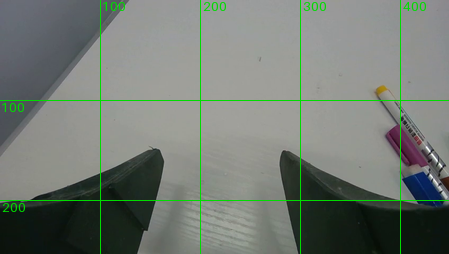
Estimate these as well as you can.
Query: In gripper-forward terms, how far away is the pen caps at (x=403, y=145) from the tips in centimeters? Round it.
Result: 4 cm
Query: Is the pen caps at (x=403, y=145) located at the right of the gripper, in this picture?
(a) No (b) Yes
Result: (b)
